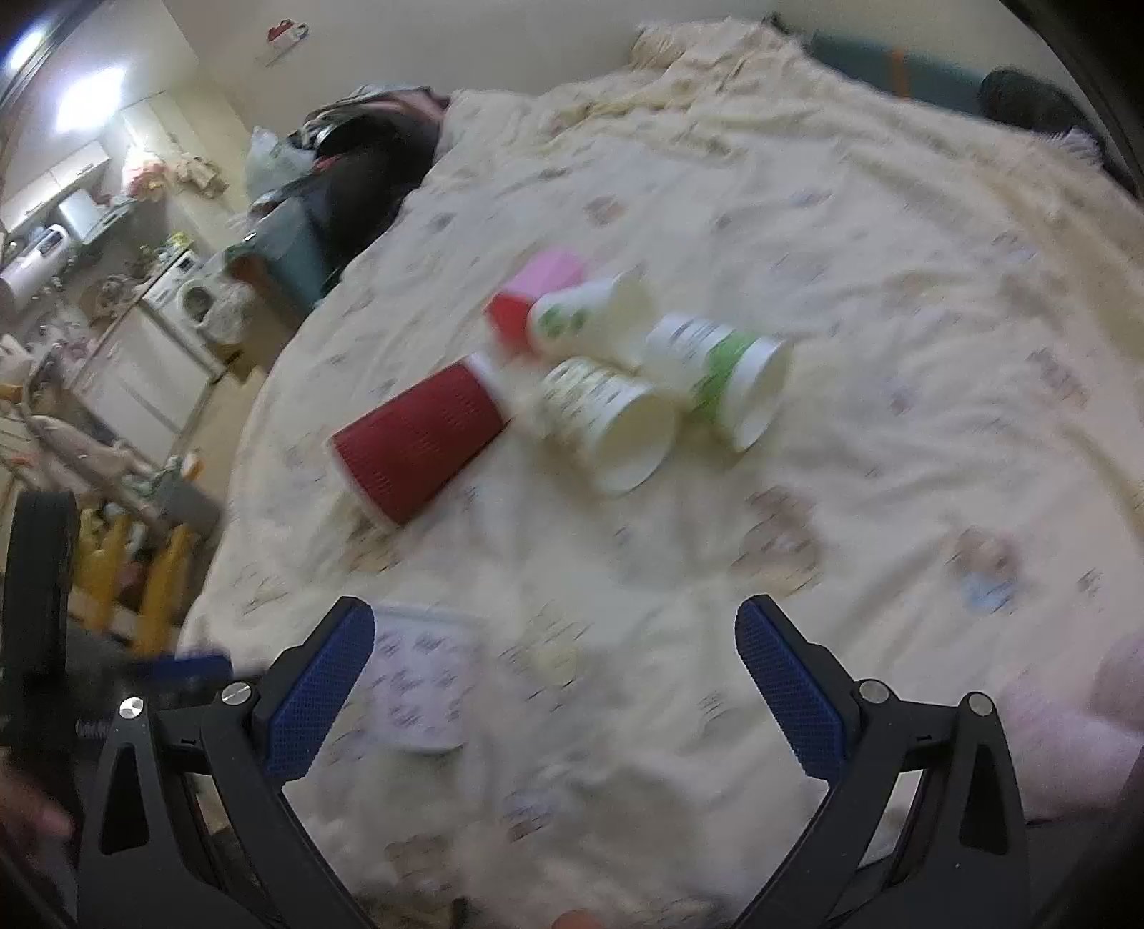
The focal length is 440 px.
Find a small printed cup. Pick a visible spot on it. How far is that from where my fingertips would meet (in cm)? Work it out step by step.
Where the fingertips would meet: pixel (558, 596), depth ~ 12.9 cm
Small printed cup: pixel (613, 421), depth ~ 23.5 cm
Ahead = object depth - fingertip depth = 23.5 - 12.9 = 10.6 cm
Right of the fingertips ~ 3.1 cm
Down from the fingertips ~ -6.6 cm
Distance = sqrt(ahead**2 + right**2 + down**2) = sqrt(10.6**2 + 3.1**2 + (-6.6)**2) = 12.9 cm
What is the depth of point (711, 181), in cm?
44.3
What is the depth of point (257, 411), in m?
0.418
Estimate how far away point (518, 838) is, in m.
0.172
